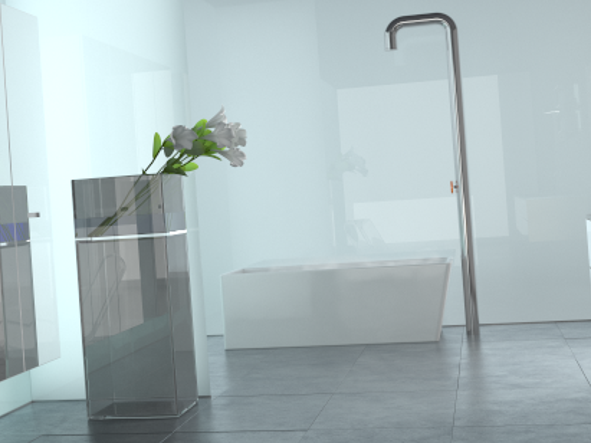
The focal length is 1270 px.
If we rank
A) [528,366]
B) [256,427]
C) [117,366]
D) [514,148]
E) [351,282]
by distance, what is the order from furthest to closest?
[514,148]
[351,282]
[528,366]
[117,366]
[256,427]

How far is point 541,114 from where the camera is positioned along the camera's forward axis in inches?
470

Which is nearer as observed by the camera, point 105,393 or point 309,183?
point 105,393

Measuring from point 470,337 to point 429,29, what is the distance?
292cm

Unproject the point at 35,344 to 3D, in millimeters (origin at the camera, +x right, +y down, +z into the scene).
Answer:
(-1587, 755, 7689)

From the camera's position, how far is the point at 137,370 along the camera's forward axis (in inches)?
306

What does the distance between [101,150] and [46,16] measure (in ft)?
3.29

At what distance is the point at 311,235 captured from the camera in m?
12.3

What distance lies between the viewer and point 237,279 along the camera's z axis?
11.2 m

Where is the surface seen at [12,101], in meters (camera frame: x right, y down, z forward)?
(-1.70, -0.73, 7.55)

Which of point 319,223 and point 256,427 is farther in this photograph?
point 319,223

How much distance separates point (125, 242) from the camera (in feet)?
25.4

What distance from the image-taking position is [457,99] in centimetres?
1130

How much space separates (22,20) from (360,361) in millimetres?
3830

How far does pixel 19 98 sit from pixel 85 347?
1.59 meters

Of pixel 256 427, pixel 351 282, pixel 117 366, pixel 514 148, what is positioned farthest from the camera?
pixel 514 148

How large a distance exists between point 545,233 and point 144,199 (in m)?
5.30

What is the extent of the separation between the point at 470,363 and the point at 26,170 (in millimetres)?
3673

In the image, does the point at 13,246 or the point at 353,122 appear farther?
the point at 353,122

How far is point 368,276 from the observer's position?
11.0m

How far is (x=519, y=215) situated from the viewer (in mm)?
11995

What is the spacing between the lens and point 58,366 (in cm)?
866

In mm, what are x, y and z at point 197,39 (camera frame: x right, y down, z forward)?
(-949, -1770, 12361)
